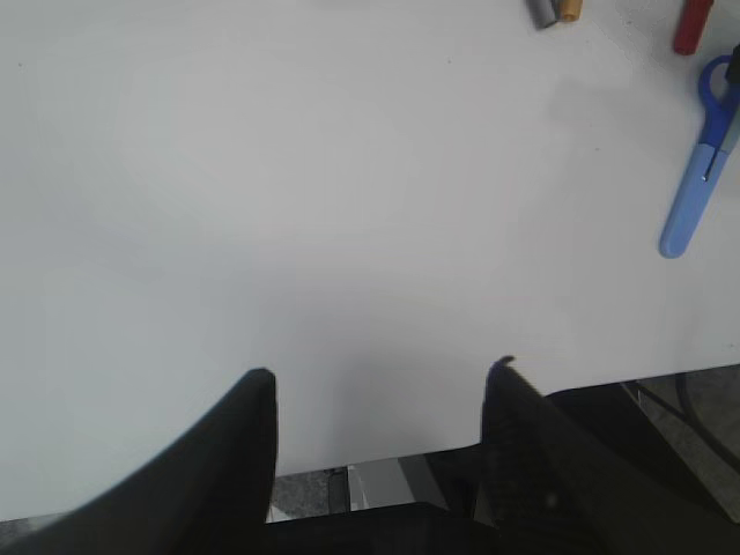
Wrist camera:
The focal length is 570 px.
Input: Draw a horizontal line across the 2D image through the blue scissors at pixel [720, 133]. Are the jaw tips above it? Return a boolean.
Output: false
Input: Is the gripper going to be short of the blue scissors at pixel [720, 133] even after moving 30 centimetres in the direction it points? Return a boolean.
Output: false
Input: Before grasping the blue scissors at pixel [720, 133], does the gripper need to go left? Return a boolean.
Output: false
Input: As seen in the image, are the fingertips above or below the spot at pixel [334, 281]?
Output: below
